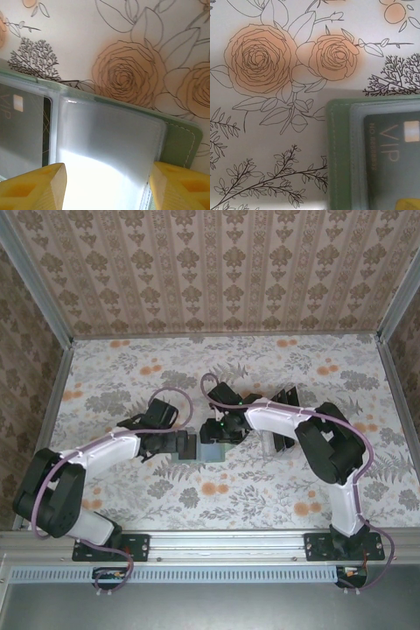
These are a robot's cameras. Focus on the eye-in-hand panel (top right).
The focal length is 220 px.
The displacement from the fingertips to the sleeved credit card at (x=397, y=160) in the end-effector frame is 5.2 cm to the right, 0.3 cm up and 2.9 cm forward.
